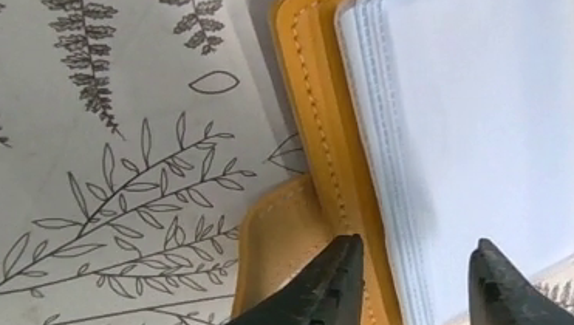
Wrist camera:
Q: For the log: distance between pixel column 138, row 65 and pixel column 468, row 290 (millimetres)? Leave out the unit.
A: 90
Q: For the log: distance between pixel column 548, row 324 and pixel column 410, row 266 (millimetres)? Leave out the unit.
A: 71
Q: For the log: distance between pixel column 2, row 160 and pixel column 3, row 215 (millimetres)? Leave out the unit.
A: 11
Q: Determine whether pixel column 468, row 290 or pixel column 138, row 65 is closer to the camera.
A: pixel column 138, row 65
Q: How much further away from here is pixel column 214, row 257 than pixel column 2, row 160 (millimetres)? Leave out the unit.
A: 23
